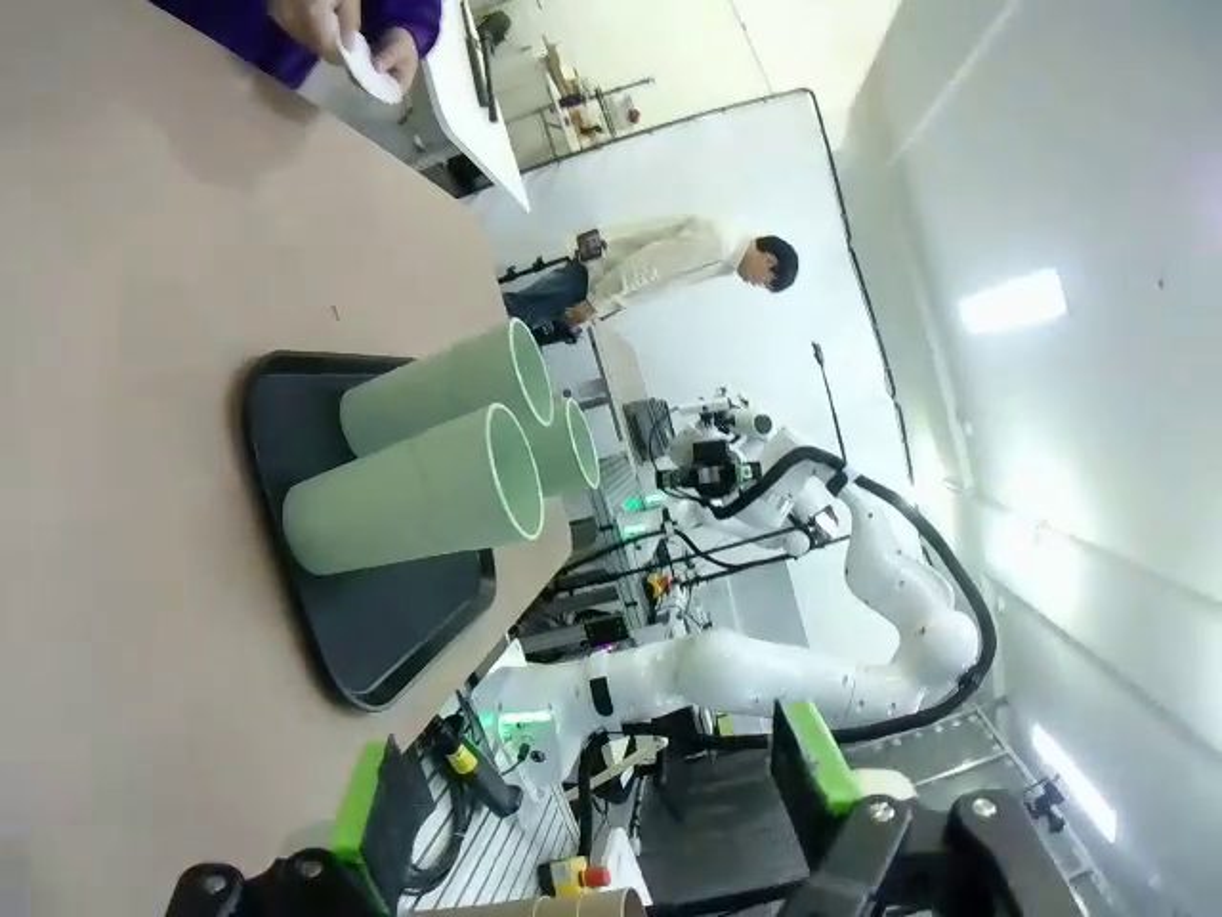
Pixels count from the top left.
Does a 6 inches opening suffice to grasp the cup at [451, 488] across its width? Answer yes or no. Yes
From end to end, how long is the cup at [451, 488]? Around 6.7 inches
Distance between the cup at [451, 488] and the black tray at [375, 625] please Around 6.9 inches
